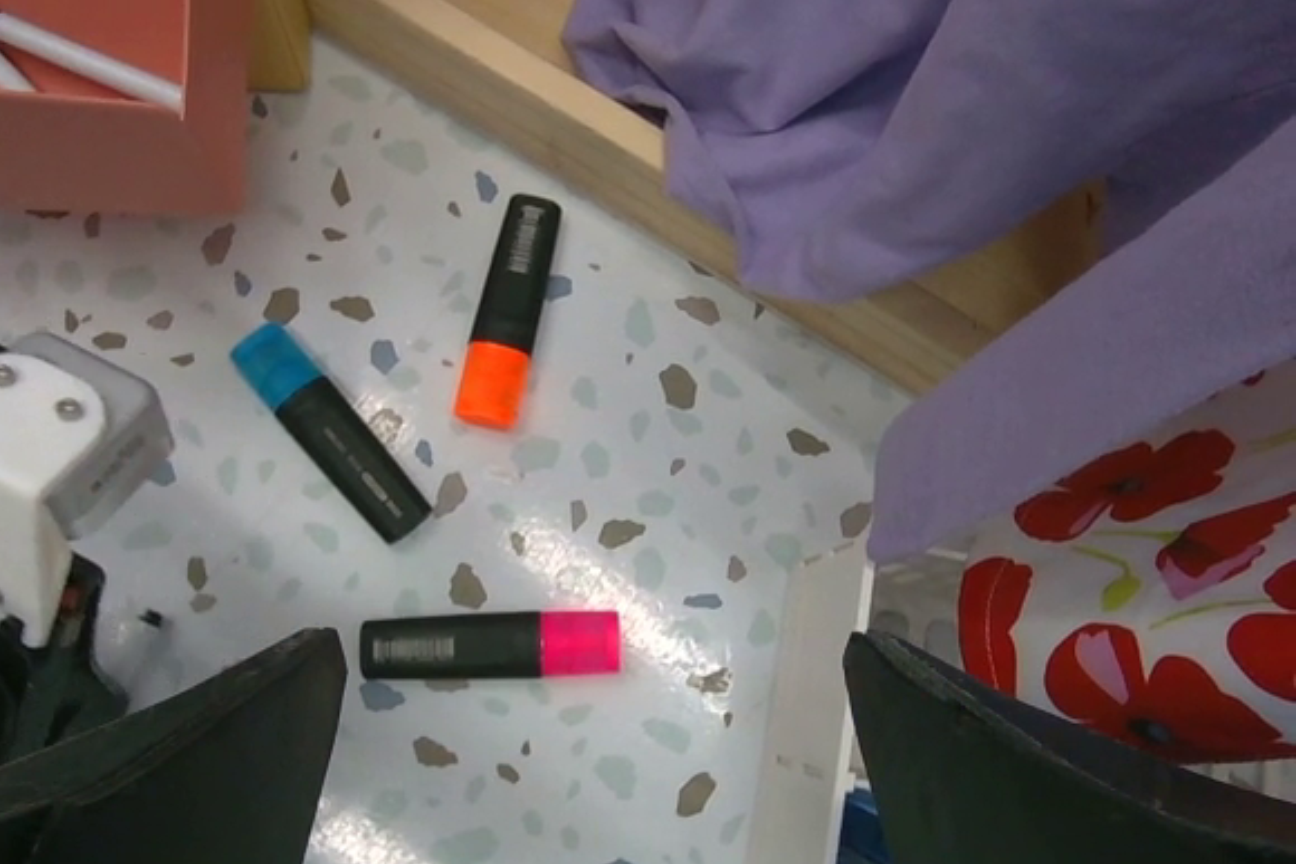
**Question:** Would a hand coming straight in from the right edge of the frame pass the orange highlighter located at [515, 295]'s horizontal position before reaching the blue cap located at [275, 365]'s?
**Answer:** Yes

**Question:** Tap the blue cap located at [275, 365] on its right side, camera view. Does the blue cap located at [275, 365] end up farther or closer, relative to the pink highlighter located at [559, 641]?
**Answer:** Farther

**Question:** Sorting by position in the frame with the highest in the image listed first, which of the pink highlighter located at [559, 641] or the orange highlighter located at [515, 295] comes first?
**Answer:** The orange highlighter

